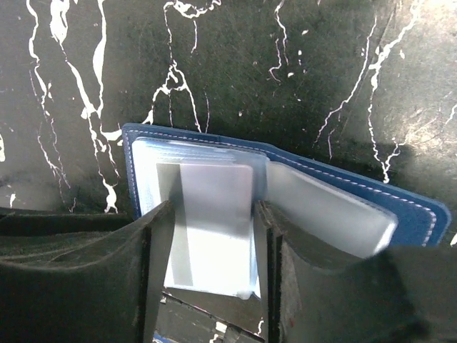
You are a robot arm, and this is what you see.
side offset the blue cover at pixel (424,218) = 92 mm right
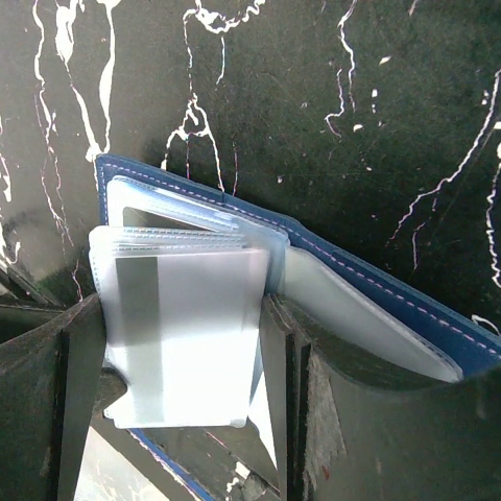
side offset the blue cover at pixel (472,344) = 76 mm right
